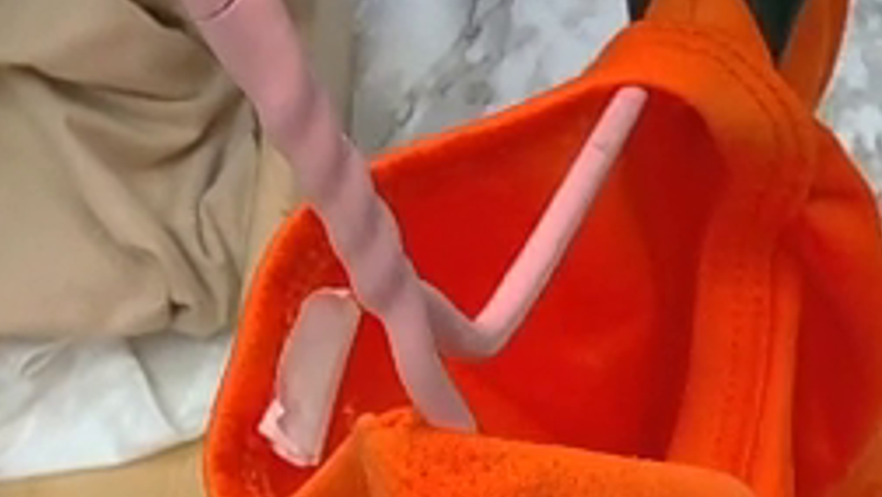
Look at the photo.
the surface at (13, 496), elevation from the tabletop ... 0.000 metres
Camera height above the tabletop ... 0.398 metres
